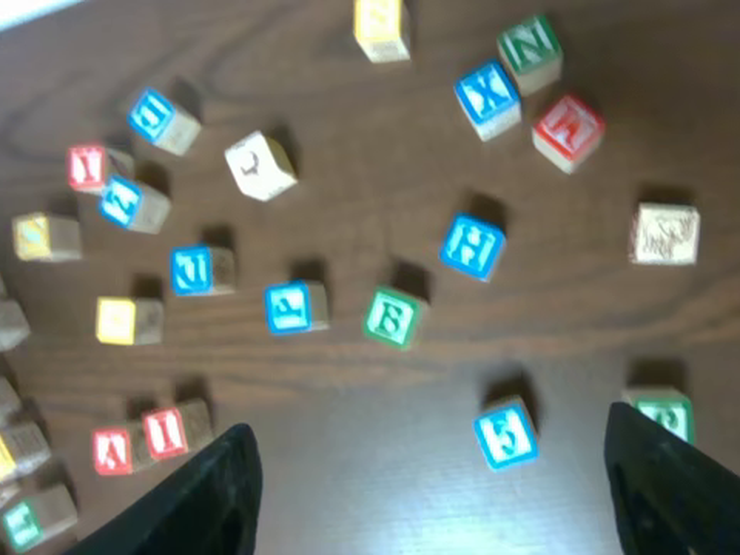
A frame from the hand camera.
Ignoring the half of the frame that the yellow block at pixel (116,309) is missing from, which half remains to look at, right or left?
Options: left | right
left
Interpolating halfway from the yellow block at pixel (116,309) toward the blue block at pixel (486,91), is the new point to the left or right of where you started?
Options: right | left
right
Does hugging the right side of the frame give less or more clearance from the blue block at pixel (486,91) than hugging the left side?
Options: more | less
less
